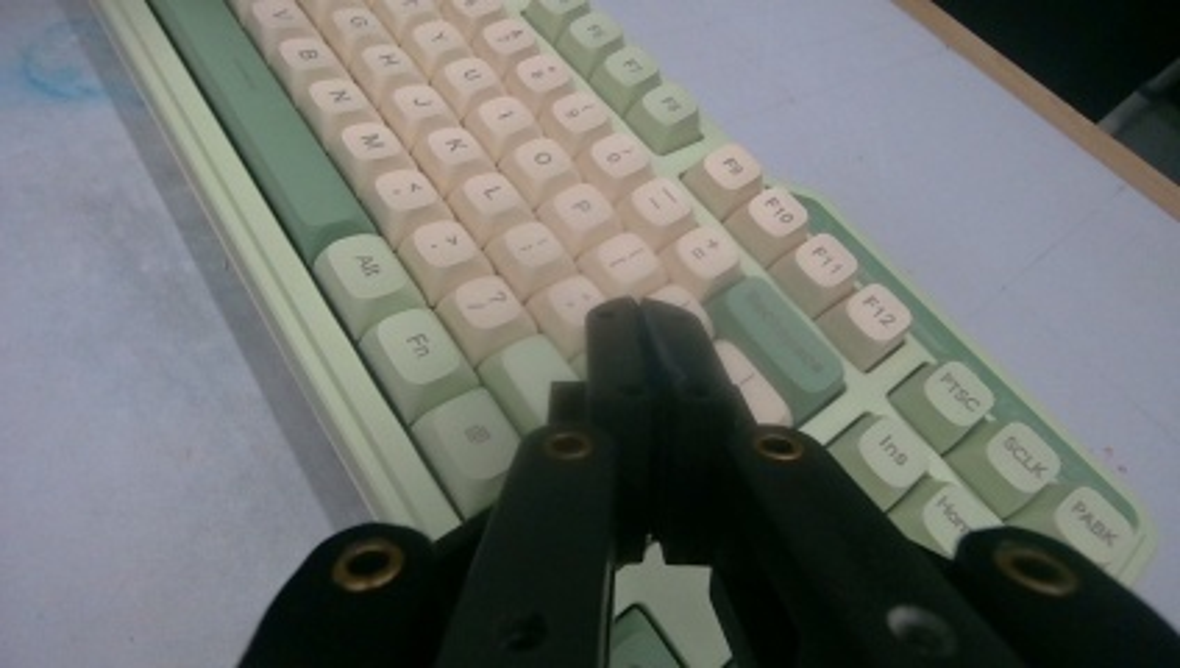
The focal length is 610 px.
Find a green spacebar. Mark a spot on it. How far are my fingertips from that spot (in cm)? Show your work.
Where the fingertips would meet: pixel (636, 369), depth: about 11.2 cm
Green spacebar: pixel (321, 215), depth: about 14.0 cm
Ahead = object depth - fingertip depth = 14.0 - 11.2 = 2.8 cm
Right of the fingertips: about -7.1 cm
Down from the fingertips: about -3.4 cm
Straight-line distance = sqrt(ahead^2 + right^2 + down^2) = sqrt(2.8^2 + (-7.1)^2 + (-3.4)^2) = 8.4 cm
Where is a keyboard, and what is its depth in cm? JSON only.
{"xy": [466, 173], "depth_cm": 15.8}
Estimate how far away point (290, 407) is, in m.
0.142
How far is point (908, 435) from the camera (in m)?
0.138
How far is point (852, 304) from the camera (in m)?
0.154
